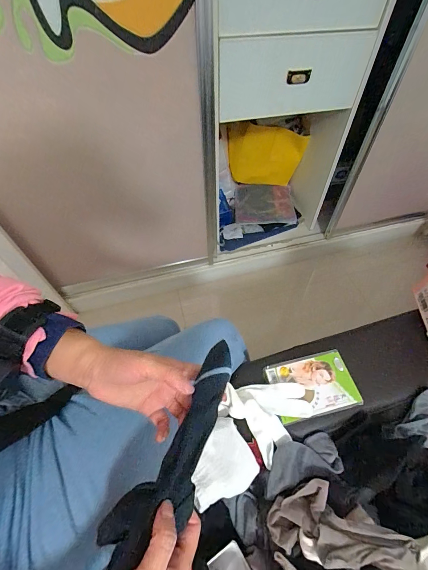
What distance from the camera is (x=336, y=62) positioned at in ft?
2.37

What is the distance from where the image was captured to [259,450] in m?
0.40

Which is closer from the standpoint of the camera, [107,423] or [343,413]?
[107,423]

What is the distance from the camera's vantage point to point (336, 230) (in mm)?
1250

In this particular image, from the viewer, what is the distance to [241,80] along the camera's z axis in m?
0.79

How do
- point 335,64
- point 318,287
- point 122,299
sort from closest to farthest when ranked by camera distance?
1. point 335,64
2. point 122,299
3. point 318,287

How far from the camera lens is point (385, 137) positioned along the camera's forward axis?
1.03m

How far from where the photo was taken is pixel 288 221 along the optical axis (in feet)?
4.24

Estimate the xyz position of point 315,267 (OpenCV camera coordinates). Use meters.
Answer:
(0.488, -0.087, 1.299)

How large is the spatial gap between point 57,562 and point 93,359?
0.628 ft

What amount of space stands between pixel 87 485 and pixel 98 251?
2.688 feet

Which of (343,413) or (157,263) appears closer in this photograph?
(343,413)

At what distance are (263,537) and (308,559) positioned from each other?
0.174 ft

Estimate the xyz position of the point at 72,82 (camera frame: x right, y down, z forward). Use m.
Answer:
(-0.308, -0.443, 0.591)

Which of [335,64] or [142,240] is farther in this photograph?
[142,240]

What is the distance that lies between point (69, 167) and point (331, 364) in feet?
2.61

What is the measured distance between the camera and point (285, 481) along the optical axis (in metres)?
0.36

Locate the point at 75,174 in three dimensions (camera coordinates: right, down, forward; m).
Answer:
(-0.386, -0.312, 0.772)

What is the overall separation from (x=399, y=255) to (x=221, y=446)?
1.34 metres

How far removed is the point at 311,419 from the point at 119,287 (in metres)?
0.90

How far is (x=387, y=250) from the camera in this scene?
130.2 centimetres

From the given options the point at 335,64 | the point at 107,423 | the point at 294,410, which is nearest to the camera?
the point at 107,423

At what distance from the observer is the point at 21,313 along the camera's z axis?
0.30 meters
